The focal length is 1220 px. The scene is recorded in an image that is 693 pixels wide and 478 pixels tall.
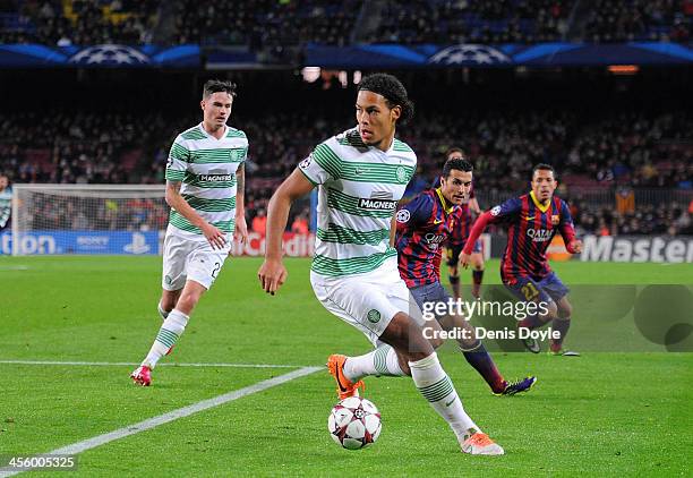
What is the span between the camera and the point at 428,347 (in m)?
6.54

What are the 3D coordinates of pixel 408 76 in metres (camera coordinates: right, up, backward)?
(2.28, 6.01, -45.25)

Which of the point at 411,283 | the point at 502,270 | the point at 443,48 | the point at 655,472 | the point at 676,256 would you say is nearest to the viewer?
the point at 655,472

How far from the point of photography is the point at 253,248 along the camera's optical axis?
34219mm

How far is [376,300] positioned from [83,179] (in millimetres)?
35960

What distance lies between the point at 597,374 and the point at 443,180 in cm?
259

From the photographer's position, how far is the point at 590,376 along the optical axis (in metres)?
10.7

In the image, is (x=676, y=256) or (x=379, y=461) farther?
(x=676, y=256)

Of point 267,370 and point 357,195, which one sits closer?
point 357,195

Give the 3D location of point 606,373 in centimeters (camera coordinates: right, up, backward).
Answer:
(234, -121, -1102)

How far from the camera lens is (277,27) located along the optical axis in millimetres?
42312

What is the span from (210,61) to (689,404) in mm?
33706

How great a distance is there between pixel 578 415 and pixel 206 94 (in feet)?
13.5

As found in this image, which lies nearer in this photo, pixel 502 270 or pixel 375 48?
pixel 502 270

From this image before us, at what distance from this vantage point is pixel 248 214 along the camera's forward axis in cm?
3553

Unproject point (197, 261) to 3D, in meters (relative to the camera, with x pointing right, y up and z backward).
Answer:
(-1.24, -0.18, -10.17)

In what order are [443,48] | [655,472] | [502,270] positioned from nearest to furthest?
1. [655,472]
2. [502,270]
3. [443,48]

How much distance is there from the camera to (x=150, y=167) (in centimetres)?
4297

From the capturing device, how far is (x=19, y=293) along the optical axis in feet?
64.7

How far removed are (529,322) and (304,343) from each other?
8.10ft

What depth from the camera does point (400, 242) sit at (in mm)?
9648

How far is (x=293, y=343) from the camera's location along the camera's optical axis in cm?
1320

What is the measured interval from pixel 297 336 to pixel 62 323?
3.19 meters
